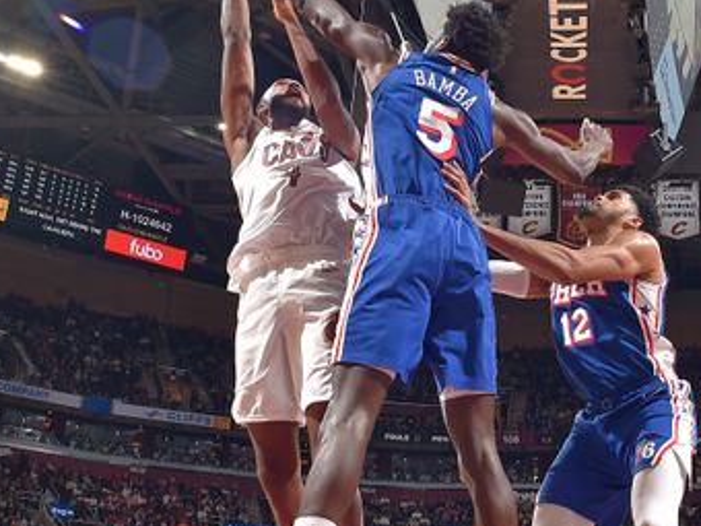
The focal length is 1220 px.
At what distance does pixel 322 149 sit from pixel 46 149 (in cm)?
2592

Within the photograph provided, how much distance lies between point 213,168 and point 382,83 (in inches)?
950

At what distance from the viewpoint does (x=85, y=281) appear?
116 feet

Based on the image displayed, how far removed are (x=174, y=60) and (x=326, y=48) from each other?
4190 mm

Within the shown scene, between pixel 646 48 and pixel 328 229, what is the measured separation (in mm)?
7276

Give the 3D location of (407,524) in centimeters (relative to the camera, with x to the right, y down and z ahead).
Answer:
(152, 692, 3238)

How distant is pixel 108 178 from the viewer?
103 feet

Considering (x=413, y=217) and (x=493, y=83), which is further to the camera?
(x=493, y=83)

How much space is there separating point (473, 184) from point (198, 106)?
21991mm

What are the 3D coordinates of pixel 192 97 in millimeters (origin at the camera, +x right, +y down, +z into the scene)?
(-3228, -3417, 25678)

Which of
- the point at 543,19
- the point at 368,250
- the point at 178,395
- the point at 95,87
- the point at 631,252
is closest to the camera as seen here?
the point at 368,250

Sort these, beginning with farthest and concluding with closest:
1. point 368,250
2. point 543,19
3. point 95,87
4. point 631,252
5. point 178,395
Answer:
point 178,395
point 95,87
point 543,19
point 631,252
point 368,250

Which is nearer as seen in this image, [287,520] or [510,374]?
[287,520]

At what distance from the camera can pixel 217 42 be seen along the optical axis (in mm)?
24758

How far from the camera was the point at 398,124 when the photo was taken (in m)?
4.03

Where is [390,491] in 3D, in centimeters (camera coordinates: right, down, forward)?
(113, 626, 3354)

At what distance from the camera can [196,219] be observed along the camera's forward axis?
33153 mm

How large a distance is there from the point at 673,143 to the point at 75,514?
21.3 metres

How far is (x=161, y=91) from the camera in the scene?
25374 millimetres

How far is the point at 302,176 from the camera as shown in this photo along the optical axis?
5.35 metres

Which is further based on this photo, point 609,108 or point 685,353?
point 685,353

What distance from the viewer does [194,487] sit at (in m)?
33.1

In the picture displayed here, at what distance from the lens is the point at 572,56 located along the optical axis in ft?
38.7
